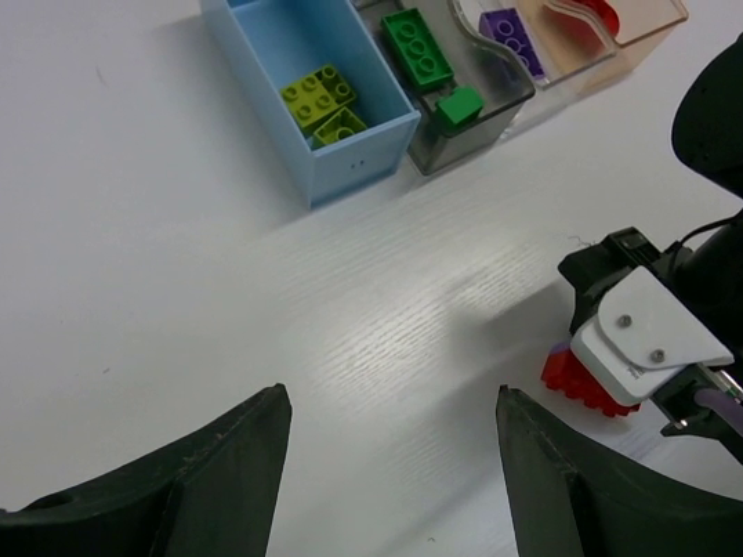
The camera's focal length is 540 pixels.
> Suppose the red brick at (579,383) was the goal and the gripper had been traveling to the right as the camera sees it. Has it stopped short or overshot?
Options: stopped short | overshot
stopped short
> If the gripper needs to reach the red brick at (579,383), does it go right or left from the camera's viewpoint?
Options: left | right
right
